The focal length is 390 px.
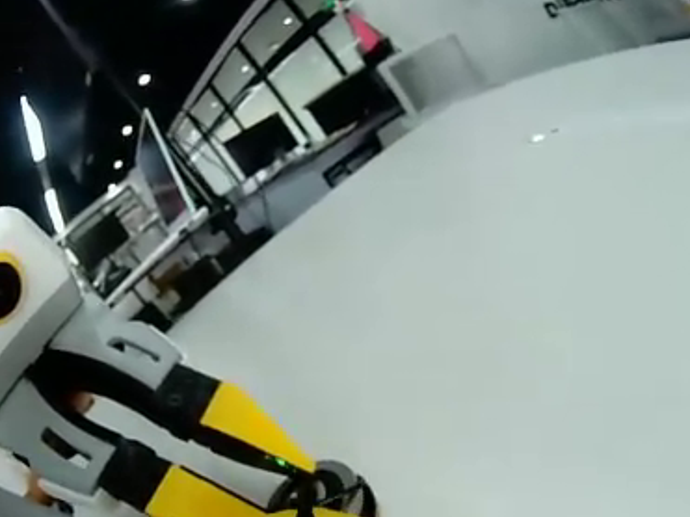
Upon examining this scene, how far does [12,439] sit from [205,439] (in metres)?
0.080

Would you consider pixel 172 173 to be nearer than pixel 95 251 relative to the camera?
Yes

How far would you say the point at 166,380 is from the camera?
0.136 meters

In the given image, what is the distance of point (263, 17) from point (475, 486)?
13.621 feet

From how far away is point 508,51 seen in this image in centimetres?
190.8

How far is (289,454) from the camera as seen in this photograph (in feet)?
0.426

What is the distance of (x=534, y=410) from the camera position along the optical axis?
13.2 centimetres

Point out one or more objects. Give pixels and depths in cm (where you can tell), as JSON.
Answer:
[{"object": "white worktop", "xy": [594, 309], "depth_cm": 15.8}, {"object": "black rubber ring", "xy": [358, 499]}]

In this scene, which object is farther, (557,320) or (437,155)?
(437,155)

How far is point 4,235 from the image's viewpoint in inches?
3.87

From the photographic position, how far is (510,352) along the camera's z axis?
0.548 feet

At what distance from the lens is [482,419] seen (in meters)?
0.143

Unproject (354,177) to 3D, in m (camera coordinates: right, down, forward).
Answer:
(0.021, -0.167, 0.801)

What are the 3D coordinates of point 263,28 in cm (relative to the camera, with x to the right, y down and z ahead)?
(-73.8, -234.7, 344.0)

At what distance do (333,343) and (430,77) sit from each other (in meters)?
1.715

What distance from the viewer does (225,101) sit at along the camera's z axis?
13.882ft

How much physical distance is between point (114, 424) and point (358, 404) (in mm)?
327

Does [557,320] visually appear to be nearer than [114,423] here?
Yes
